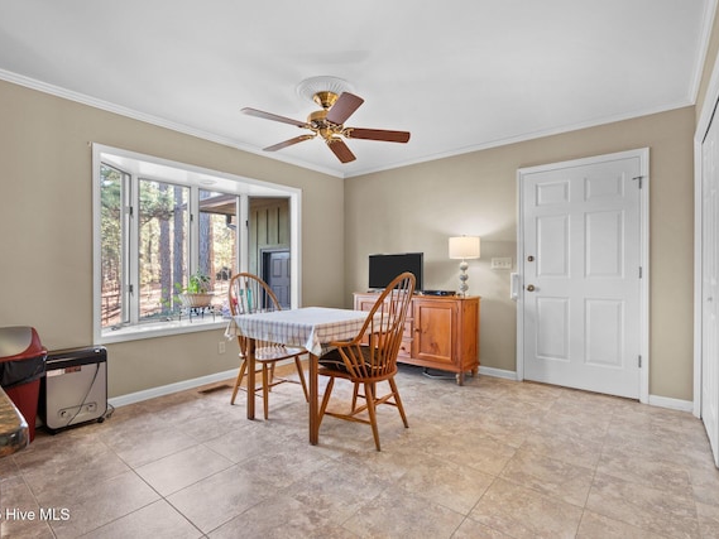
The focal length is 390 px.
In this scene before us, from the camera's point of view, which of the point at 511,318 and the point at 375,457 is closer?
the point at 375,457

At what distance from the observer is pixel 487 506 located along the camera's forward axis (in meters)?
1.83

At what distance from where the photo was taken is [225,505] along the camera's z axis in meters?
1.83

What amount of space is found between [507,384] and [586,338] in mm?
818

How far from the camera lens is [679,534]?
1.65 m

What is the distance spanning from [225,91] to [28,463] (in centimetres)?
267

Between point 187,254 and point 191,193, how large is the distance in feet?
2.07

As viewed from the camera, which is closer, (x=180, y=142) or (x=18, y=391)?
(x=18, y=391)

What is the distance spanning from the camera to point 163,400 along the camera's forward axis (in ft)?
10.8

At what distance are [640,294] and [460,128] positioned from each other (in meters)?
2.10

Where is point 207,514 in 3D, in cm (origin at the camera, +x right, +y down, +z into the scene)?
(-69, 111, 177)

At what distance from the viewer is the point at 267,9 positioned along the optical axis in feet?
6.66

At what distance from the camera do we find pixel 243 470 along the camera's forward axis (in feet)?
7.06

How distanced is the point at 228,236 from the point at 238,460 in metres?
2.67

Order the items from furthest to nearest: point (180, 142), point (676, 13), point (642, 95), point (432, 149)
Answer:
point (432, 149)
point (180, 142)
point (642, 95)
point (676, 13)

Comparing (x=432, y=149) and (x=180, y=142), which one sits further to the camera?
(x=432, y=149)

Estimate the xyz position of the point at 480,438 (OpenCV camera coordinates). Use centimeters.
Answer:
(79, 110, 255)

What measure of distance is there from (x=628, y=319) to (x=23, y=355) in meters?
4.39

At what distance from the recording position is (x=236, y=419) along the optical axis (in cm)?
287

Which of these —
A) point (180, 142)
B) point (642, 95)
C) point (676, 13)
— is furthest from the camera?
point (180, 142)

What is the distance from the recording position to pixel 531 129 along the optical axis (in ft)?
12.1

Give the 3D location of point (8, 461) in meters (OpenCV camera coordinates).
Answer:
(-2.03, 1.11, 2.26)

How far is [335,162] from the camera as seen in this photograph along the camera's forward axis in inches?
189
